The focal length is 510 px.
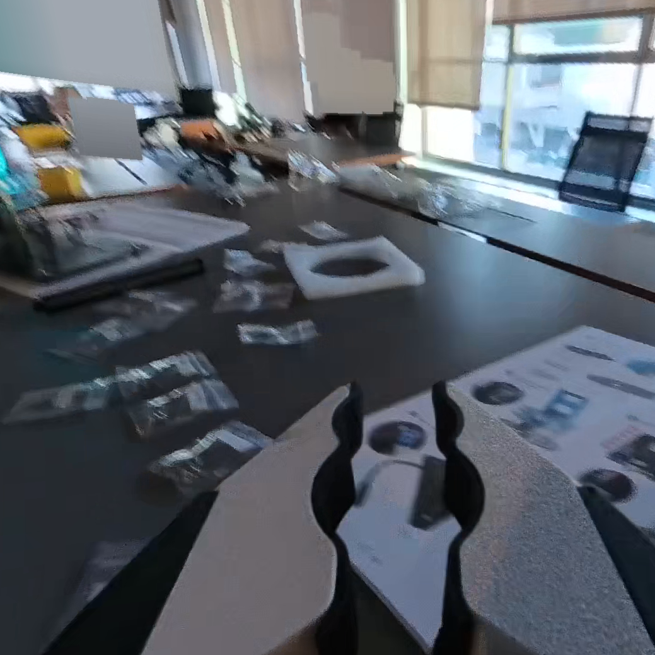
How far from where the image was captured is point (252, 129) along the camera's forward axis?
4.614 metres

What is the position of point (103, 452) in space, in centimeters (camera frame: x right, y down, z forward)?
(-12.8, 7.6, 31.0)

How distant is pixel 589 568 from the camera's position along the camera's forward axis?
67 mm

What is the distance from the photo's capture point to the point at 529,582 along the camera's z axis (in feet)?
0.216

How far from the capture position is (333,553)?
0.076 meters

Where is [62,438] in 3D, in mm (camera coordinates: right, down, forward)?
(-157, 71, 330)

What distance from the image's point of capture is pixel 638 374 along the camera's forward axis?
0.311 metres

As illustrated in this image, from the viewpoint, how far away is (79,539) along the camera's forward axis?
0.247 m

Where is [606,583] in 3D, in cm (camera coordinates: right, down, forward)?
(4.1, 3.7, 6.4)

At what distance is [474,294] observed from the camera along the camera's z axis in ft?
1.569

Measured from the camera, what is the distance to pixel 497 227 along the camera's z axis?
67.4cm

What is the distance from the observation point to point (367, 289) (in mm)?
500

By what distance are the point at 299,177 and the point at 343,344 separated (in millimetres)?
631
